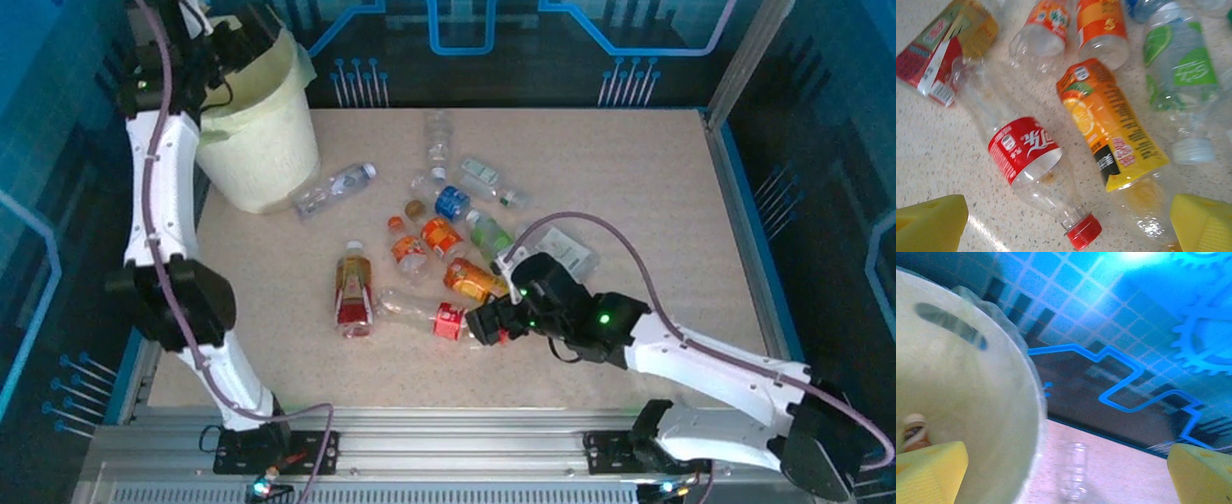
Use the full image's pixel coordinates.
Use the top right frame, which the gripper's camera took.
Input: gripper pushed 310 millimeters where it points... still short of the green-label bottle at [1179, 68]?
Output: no
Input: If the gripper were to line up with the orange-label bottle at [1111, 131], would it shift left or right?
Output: right
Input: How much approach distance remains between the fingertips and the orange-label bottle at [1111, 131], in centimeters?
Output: around 9.2 centimeters
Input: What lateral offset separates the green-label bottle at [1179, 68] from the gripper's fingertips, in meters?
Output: 0.106 meters right
